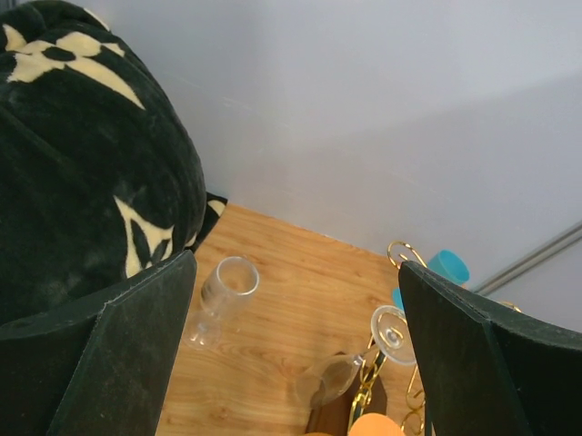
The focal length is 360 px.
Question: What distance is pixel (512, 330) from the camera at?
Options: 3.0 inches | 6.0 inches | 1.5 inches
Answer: 3.0 inches

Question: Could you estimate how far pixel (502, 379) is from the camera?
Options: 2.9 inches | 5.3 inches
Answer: 2.9 inches

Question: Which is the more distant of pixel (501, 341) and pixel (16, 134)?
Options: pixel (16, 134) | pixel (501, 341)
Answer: pixel (16, 134)

